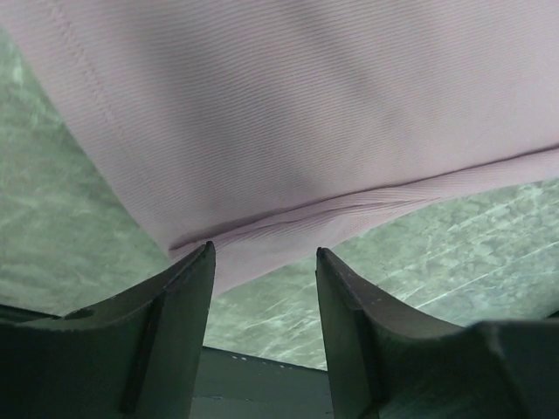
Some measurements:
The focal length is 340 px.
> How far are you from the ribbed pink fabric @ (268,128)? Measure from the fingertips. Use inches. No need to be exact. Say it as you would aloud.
Two inches.
